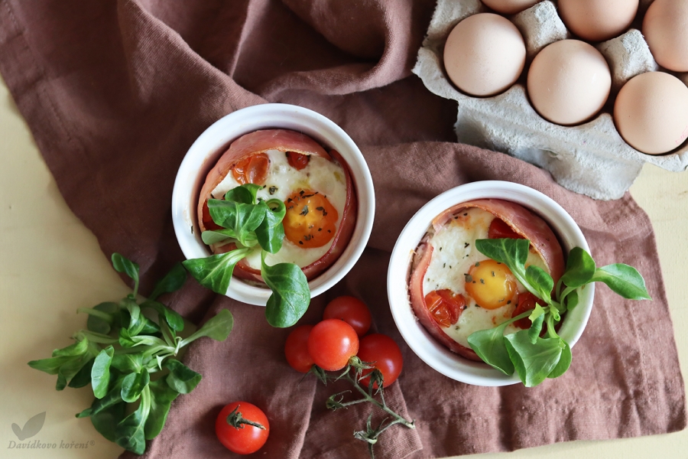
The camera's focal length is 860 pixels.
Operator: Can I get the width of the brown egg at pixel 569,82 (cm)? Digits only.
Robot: 4.3
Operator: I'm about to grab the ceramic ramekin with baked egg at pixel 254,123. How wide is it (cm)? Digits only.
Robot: 10.2
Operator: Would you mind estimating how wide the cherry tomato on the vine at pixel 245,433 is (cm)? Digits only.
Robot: 2.7
